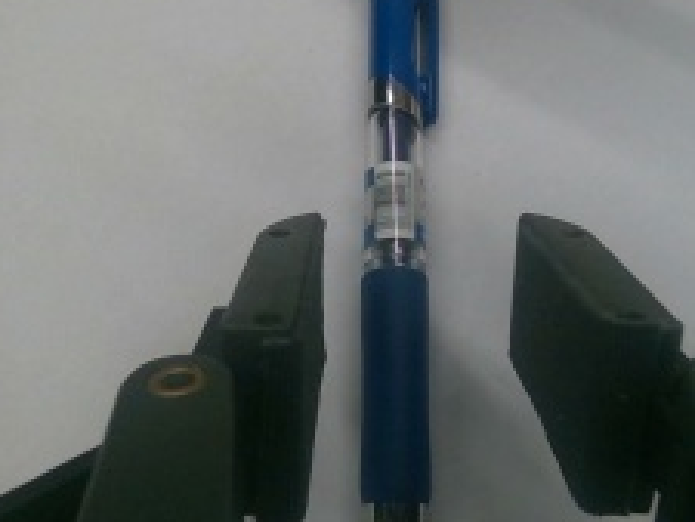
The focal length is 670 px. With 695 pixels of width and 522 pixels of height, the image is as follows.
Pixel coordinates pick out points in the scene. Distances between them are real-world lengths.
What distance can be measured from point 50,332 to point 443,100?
9.3 centimetres

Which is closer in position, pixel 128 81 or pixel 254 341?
pixel 254 341

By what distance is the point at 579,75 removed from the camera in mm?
149

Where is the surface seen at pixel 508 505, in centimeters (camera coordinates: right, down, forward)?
(2.7, 4.0, 11.2)

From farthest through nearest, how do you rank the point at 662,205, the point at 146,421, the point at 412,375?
1. the point at 662,205
2. the point at 412,375
3. the point at 146,421

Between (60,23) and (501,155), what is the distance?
0.109 meters

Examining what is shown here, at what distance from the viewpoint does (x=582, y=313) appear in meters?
0.076

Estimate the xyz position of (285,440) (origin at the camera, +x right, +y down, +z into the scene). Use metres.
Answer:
(-0.007, 0.019, 0.073)

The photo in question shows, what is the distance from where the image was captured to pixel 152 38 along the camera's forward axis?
0.155m

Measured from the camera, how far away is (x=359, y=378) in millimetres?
121

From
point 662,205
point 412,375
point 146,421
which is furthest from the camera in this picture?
point 662,205

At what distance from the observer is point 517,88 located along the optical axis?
0.148 m

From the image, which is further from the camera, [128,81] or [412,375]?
[128,81]

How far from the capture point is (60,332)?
12.6cm

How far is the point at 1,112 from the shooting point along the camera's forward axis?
0.482 feet

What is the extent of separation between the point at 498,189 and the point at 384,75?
1.33 inches

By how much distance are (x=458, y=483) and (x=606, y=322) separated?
5.4 centimetres

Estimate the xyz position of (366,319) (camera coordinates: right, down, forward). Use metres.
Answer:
(0.003, 0.010, 0.119)

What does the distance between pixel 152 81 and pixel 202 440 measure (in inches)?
4.35

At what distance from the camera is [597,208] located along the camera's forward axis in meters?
0.135

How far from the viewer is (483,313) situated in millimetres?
126

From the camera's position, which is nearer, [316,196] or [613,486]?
[613,486]

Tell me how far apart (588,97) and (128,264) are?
10.4 centimetres
